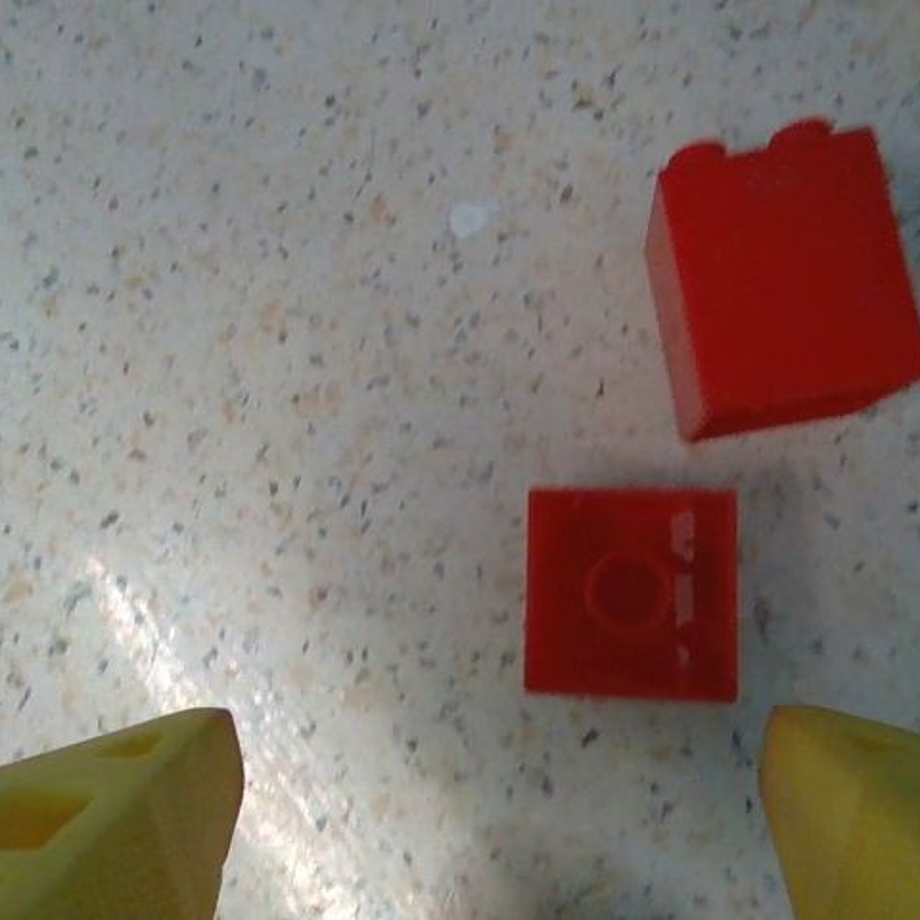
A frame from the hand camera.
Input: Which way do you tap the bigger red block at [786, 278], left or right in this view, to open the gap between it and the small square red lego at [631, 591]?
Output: Right
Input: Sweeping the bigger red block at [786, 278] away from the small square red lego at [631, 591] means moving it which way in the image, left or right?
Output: Right
